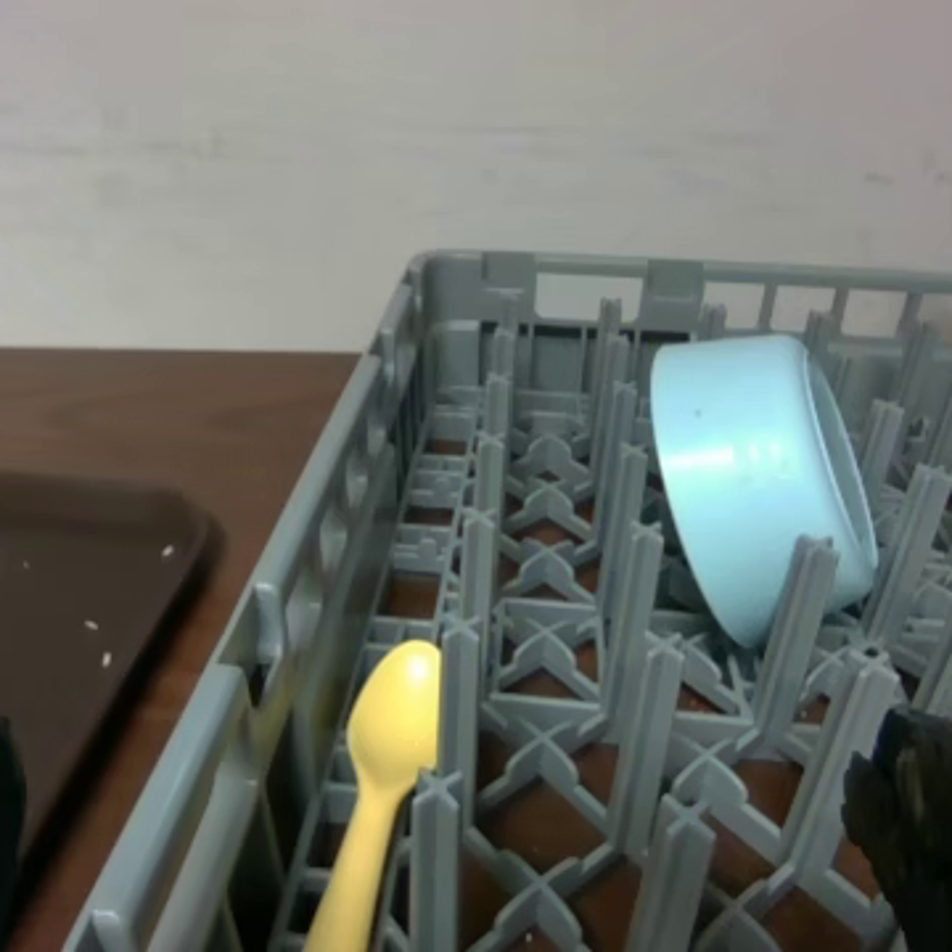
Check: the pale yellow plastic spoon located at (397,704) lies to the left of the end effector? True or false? true
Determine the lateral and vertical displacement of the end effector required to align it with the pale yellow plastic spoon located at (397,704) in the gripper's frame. 1.1 centimetres to the left, then 10.9 centimetres down
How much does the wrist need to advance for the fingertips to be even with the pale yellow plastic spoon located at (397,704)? about 14.6 centimetres
